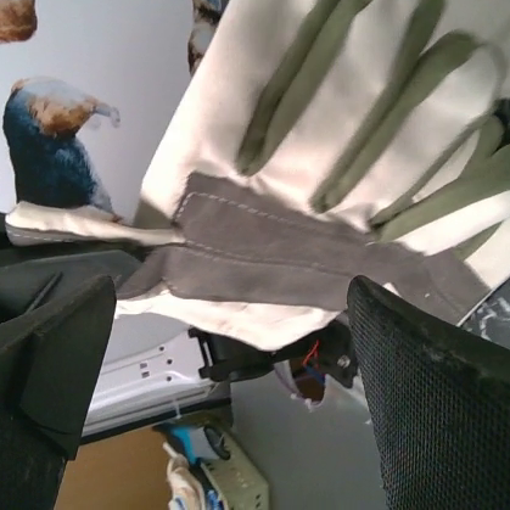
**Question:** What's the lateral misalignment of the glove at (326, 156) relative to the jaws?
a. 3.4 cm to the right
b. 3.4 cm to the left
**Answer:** a

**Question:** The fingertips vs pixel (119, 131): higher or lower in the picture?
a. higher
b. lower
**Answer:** b

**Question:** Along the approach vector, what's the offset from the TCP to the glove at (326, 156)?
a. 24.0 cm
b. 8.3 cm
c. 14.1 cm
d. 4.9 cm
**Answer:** d

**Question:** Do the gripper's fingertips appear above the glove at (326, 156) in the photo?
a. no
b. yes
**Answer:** a

